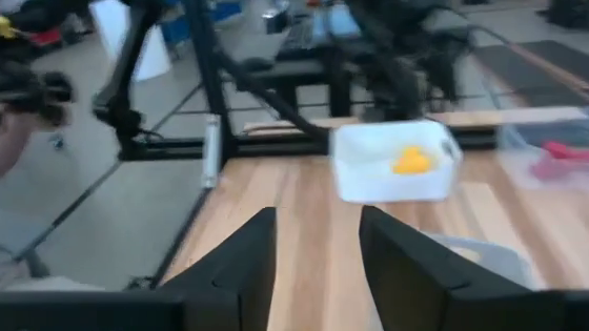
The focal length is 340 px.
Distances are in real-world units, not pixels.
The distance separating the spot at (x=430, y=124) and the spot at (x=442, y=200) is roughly 0.14 metres.
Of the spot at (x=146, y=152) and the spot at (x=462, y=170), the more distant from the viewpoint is the spot at (x=146, y=152).
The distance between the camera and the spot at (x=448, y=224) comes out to 0.51 metres.
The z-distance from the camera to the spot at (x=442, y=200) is 0.56 metres.
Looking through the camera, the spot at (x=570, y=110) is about 0.67 metres away.
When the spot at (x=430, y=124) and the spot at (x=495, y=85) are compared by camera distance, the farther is the spot at (x=495, y=85).
